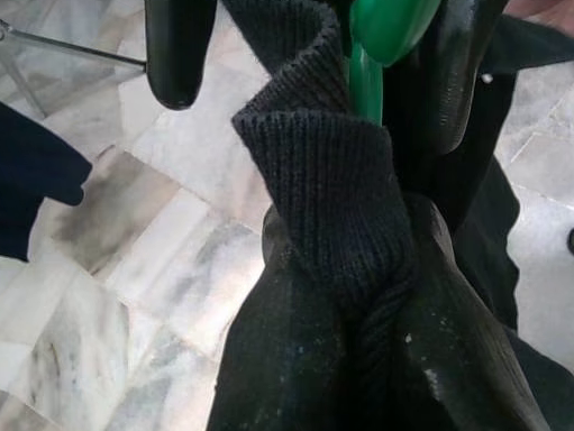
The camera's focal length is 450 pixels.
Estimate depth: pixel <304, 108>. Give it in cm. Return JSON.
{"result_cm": 6.0}
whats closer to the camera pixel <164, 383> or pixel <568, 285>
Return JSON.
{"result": "pixel <568, 285>"}
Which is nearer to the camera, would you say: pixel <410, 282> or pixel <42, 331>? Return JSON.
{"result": "pixel <410, 282>"}
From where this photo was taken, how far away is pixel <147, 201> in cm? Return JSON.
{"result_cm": 107.0}
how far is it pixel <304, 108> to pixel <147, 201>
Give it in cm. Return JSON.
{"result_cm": 106.0}
